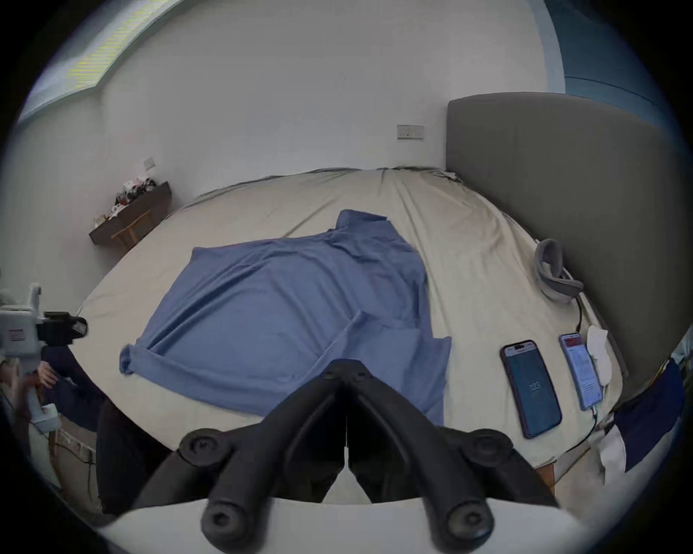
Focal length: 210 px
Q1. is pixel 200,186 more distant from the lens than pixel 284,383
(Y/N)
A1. Y

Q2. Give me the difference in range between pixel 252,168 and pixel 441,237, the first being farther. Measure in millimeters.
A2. The front-to-back separation from pixel 441,237 back to pixel 252,168 is 734 mm.

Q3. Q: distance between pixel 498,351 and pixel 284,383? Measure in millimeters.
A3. Taking depth into account, pixel 498,351 and pixel 284,383 are 332 mm apart.

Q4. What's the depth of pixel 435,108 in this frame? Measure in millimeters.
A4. From the viewpoint of this photo, pixel 435,108 is 928 mm away.

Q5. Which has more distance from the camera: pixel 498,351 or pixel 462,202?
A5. Of pixel 462,202 and pixel 498,351, the one with the larger depth is pixel 462,202.

